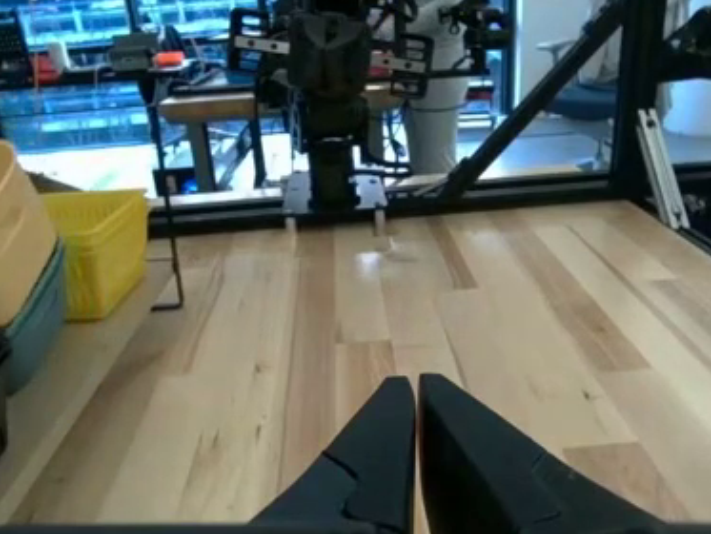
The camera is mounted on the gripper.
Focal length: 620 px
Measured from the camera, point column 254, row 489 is 345 mm away.
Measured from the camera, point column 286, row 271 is 636 mm away.
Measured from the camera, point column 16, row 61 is 3592 mm away.
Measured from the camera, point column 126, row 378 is 465 mm away.
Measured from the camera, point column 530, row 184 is 822 mm away.
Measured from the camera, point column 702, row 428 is 366 mm away.
